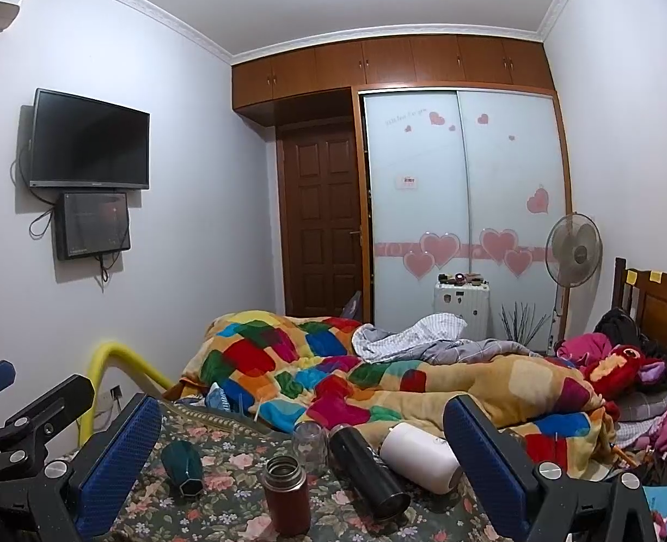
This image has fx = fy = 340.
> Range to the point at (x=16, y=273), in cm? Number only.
87.6
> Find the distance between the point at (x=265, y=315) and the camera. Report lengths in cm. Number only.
135.7
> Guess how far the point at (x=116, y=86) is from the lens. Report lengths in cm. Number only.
133.2
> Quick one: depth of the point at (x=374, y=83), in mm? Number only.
2233
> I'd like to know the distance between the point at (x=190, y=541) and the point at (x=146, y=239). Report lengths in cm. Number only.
165.4
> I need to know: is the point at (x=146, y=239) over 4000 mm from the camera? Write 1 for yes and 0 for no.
0
